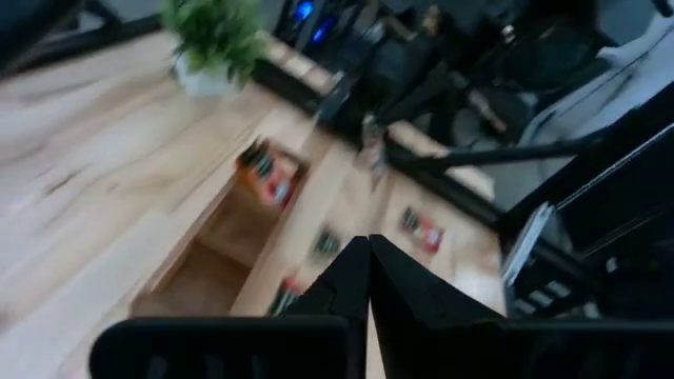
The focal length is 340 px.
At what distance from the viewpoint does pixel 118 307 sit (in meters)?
0.296

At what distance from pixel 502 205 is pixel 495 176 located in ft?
0.365

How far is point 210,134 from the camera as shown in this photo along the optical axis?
48.4 centimetres

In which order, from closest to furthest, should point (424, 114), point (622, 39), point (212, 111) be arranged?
point (622, 39), point (424, 114), point (212, 111)

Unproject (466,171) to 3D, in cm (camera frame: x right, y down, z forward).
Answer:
(28.2, -4.9, 75.5)

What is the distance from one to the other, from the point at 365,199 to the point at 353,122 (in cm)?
15.1

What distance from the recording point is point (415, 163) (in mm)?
624

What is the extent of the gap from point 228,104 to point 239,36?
0.394ft

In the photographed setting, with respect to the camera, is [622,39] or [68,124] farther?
[68,124]

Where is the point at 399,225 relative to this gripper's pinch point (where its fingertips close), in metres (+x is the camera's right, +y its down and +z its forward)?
(0.086, 0.033, 0.431)

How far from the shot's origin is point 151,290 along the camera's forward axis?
0.269m

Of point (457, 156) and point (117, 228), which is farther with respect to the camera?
point (457, 156)

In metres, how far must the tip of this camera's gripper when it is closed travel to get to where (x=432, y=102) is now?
0.251

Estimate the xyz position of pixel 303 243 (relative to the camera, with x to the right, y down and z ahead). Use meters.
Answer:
(-0.044, 0.064, 0.434)

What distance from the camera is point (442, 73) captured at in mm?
306

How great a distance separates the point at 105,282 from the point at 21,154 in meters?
0.168

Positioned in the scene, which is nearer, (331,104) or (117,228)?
(117,228)

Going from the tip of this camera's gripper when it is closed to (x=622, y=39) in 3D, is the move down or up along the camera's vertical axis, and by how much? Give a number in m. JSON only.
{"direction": "up", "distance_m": 0.132}

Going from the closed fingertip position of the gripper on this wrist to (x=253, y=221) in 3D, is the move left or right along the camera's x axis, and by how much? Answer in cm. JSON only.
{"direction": "left", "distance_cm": 10.5}

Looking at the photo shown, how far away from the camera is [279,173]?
0.416 meters

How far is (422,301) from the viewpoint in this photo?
6.5 cm

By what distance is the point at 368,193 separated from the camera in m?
0.557

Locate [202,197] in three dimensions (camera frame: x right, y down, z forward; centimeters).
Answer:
(-16.3, 0.5, 41.0)

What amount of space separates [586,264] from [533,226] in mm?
203

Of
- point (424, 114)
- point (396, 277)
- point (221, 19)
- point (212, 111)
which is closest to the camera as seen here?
point (396, 277)

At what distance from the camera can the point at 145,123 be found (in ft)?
1.447

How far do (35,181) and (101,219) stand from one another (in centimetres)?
7.2
